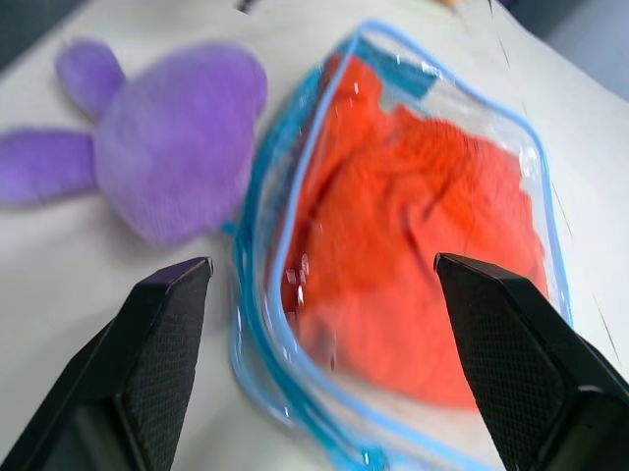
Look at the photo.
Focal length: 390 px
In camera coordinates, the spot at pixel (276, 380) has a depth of 14.4 cm.
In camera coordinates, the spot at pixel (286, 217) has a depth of 16.3 cm.
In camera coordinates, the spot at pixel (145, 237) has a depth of 13.1 cm.
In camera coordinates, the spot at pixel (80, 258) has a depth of 14.1 cm.
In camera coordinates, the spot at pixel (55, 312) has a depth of 12.9 cm.
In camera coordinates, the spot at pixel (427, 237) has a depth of 18.3 cm.
